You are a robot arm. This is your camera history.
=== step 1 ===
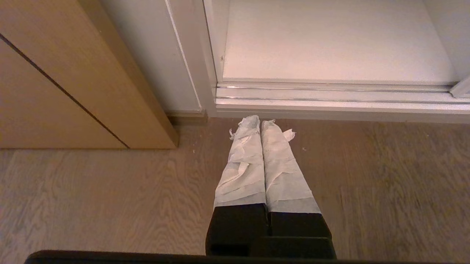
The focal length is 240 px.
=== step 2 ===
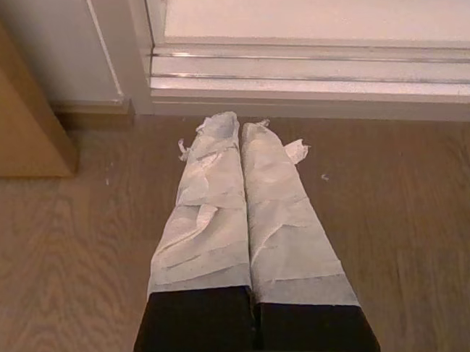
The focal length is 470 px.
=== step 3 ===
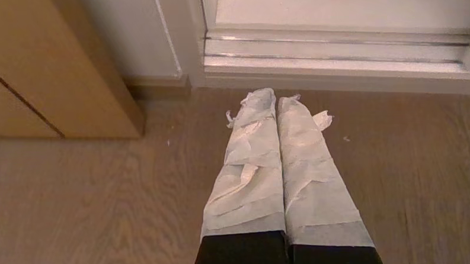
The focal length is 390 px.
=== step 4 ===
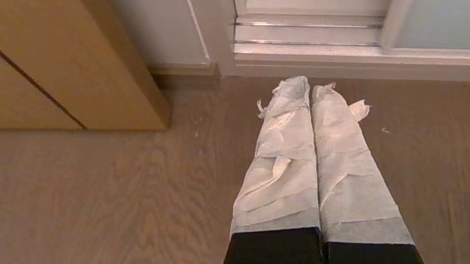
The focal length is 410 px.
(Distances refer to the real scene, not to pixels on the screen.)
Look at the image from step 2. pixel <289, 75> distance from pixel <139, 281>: 15.7 in.
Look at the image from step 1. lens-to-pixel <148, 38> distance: 19.6 in.
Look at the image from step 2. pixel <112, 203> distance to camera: 29.0 in.
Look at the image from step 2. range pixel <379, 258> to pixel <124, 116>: 17.9 in.
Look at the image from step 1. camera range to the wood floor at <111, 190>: 28.4 in.
